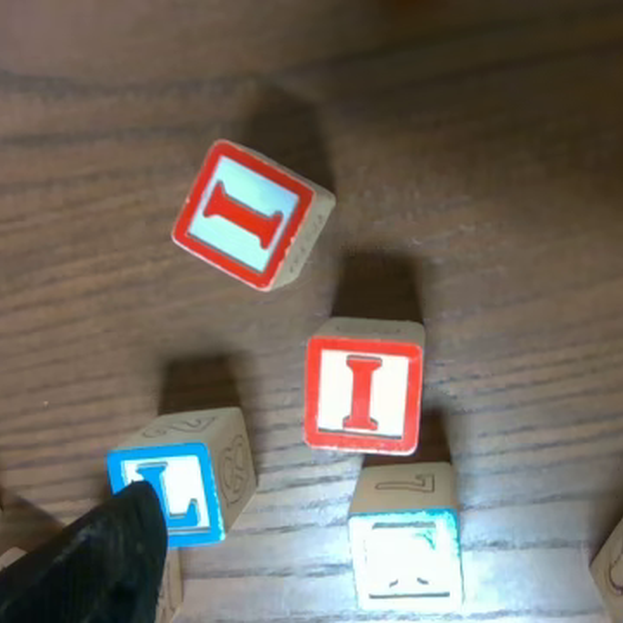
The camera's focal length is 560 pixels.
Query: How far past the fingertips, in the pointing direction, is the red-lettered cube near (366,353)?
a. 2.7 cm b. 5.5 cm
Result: b.
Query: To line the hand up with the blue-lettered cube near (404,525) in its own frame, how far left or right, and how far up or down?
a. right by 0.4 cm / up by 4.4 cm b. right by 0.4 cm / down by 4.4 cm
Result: b.
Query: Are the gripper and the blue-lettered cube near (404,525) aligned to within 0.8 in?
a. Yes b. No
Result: b.
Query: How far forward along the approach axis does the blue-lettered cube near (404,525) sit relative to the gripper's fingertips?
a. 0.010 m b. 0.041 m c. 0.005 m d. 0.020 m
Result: b.
